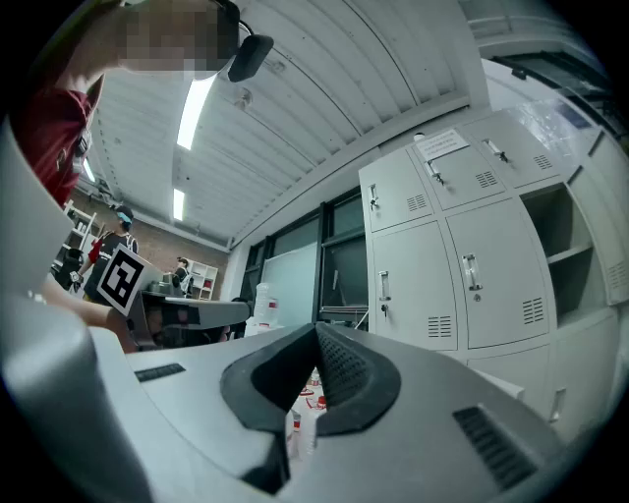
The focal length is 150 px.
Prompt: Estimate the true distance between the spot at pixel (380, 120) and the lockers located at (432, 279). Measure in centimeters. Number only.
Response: 179.0

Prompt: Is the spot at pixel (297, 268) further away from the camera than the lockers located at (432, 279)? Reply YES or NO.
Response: YES

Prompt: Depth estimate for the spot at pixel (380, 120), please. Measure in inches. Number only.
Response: 49.4

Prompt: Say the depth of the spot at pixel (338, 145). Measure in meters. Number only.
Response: 1.623

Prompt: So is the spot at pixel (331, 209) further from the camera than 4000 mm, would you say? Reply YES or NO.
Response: NO

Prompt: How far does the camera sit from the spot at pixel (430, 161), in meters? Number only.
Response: 0.500

